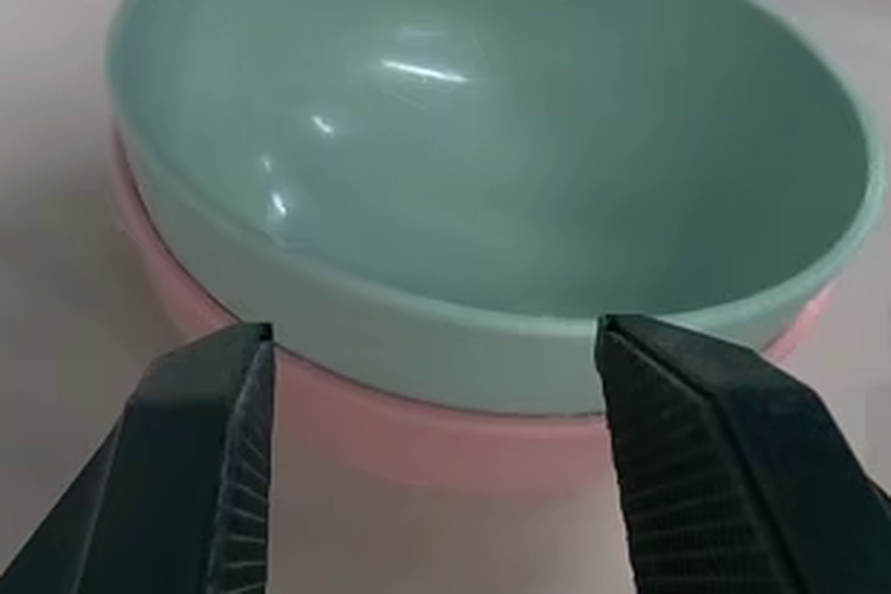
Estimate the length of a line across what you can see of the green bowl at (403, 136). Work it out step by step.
Real span ≈ 12.9 cm
Opposite edges: (108, 49), (841, 265)
Span in pixels = √((841 - 108)² + (265 - 49)²) = 764 px
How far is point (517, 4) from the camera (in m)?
0.255
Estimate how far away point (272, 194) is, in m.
0.244
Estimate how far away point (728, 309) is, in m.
0.182
